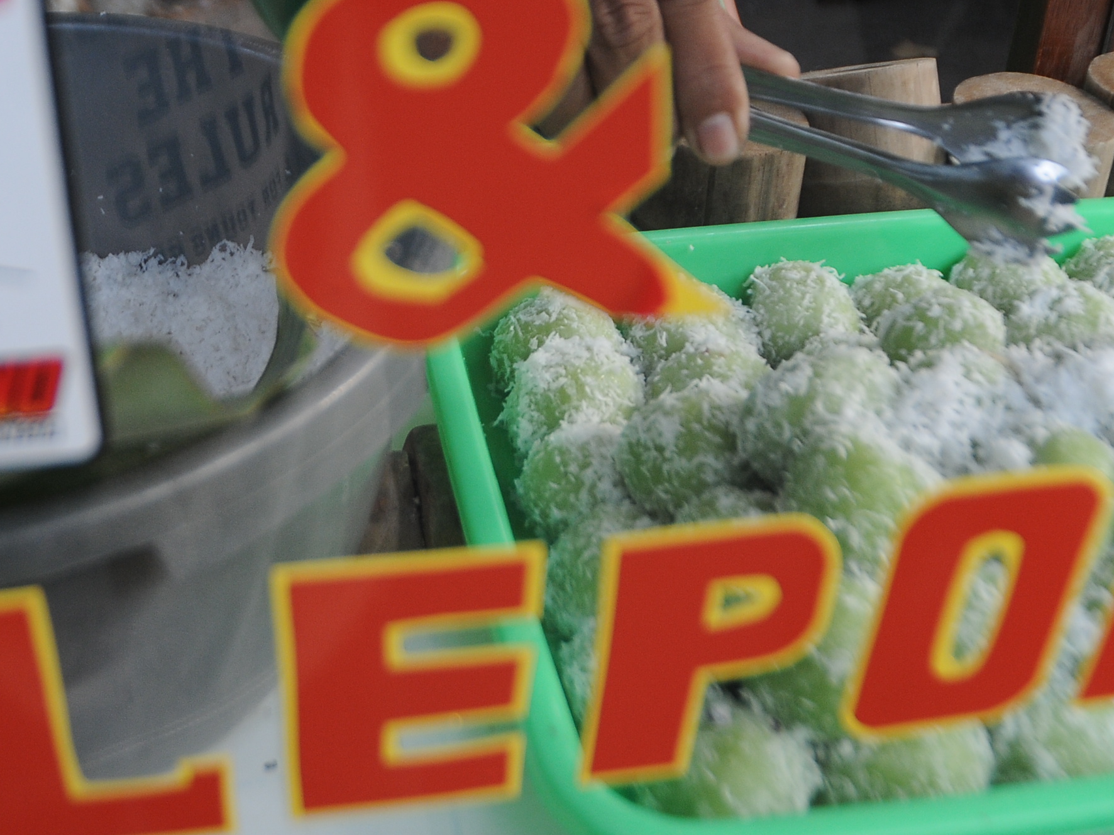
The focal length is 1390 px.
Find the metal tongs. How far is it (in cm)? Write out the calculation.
Location: (960, 132)
Edge pixels: (750, 92), (1077, 221)
Span in the image = √((1077 - 750)² + (221 - 92)²) = 352 px
True span ≈ 10.5 cm
Depth = focal length × true span / span in the image = 1390 × 10.5 / 352 = 41.5 cm
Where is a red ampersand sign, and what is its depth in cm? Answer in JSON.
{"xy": [465, 142], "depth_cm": 28.9}
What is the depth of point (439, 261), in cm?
30.3
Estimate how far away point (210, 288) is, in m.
0.408
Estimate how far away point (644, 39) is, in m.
0.297
